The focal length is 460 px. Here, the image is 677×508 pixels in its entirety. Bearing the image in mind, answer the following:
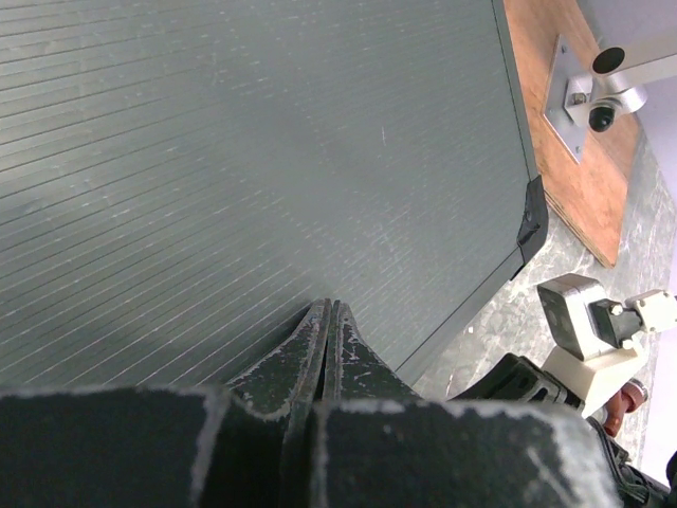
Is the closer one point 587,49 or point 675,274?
point 587,49

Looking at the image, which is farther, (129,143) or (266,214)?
(266,214)

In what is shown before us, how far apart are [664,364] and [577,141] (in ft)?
1.771

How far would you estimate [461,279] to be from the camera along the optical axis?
0.698 ft

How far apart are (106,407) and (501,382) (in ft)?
0.832

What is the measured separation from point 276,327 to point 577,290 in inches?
6.98

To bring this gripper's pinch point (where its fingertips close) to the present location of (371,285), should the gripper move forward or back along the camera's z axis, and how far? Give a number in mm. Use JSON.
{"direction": "forward", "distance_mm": 21}

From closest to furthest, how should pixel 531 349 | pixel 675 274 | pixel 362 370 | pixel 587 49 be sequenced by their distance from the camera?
pixel 362 370 → pixel 531 349 → pixel 587 49 → pixel 675 274

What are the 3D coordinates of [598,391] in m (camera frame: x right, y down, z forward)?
(0.132, 0.070, 0.227)

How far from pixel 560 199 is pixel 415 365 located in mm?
364

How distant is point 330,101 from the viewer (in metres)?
0.156

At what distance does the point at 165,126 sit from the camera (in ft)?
0.389

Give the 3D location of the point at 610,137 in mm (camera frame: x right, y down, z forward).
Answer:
(349, -150, 572)

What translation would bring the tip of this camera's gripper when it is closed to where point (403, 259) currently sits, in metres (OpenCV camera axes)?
(0.028, -0.016, 0.034)

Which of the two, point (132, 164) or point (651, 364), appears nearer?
point (132, 164)

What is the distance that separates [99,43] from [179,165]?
1.28 inches

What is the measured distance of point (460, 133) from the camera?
0.688ft

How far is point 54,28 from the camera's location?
0.337ft

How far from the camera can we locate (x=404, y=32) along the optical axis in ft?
0.597

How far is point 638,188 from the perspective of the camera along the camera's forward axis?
69.3 cm

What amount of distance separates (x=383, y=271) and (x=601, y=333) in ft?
0.459

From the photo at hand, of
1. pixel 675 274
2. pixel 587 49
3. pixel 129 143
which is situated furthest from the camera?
pixel 675 274

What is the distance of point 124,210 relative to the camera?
0.111 m

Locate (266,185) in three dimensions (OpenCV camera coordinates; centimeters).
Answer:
(-2.2, -2.0, 13.8)

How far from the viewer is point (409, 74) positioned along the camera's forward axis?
0.185 meters

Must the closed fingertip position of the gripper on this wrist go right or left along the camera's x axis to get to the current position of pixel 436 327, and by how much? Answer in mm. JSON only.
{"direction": "right", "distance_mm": 45}

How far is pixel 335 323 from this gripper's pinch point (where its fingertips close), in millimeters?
31
